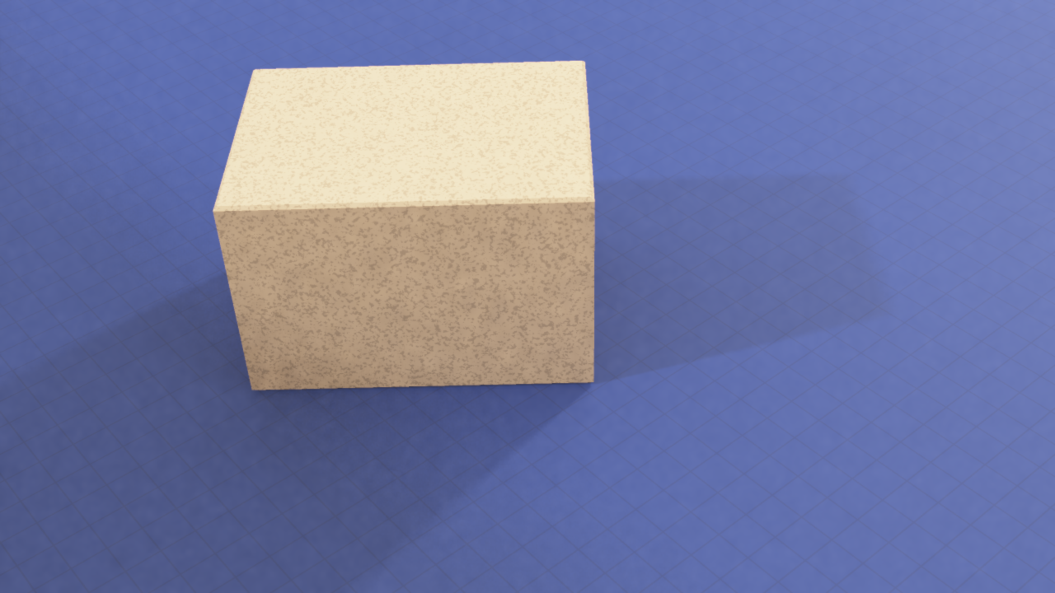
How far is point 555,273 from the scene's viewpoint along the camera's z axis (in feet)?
1.03

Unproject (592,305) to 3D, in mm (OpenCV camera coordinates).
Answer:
(15, 2, 320)

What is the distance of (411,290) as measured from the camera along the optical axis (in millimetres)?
317

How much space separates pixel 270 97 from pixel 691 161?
0.437 ft

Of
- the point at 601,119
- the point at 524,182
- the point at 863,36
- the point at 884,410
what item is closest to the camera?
the point at 524,182

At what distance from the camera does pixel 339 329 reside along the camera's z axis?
32.5 cm

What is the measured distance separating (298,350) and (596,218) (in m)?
0.10

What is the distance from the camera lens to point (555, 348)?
1.078 feet

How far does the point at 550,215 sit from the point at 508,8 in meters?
0.20

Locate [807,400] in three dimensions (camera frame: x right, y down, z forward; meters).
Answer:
(0.067, 0.025, 0.330)

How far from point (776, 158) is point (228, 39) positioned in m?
0.19

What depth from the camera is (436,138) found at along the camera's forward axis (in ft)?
1.05

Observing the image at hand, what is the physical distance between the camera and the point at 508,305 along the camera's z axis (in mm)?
320

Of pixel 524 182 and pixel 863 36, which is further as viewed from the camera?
pixel 863 36

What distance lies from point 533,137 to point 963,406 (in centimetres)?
12.1

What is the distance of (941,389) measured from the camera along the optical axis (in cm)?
33.2

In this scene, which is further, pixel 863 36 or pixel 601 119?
pixel 863 36

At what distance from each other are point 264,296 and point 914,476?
0.15 m

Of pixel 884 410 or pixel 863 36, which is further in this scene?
pixel 863 36

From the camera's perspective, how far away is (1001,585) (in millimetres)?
287

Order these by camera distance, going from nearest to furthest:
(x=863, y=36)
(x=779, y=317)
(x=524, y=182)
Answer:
(x=524, y=182) → (x=779, y=317) → (x=863, y=36)

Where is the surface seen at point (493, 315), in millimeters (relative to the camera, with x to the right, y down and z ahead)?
(-8, 4, 322)

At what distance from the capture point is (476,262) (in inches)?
12.26
